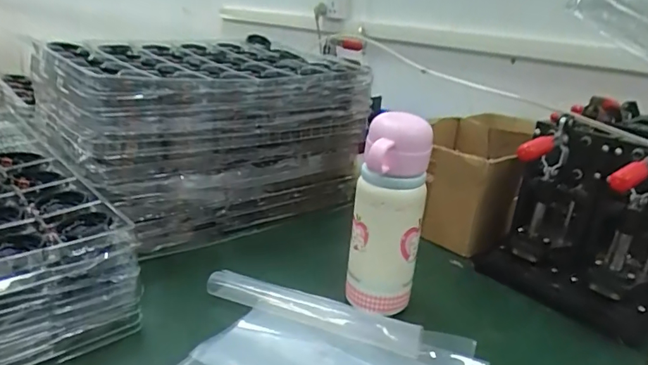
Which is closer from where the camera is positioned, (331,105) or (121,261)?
(121,261)

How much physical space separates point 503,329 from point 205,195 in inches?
16.08

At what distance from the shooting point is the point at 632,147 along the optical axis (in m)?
0.568

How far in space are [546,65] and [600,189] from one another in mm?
566

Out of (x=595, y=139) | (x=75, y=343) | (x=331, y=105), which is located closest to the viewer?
(x=75, y=343)

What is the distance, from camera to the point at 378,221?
19.40 inches

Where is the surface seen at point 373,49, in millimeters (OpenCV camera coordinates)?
(130, -352, 1256)

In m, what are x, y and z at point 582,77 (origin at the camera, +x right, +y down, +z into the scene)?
(0.598, -0.242, 1.101)

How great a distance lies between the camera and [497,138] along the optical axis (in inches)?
35.38

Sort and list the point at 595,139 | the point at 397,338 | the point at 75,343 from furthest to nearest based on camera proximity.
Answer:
1. the point at 595,139
2. the point at 397,338
3. the point at 75,343

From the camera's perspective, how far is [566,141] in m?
0.587

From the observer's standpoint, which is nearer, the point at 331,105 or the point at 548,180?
the point at 548,180

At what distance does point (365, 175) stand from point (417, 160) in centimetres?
5.5

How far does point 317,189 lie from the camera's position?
798 mm

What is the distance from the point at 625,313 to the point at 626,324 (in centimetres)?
1.4

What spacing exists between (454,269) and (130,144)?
458 mm

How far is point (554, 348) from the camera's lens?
1.677ft

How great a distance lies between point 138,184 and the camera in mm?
588

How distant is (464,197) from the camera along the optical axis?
2.218ft

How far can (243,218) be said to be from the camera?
0.698m

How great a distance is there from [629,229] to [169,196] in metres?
0.573

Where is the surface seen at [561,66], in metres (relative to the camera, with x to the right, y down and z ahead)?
(0.536, -0.262, 1.073)
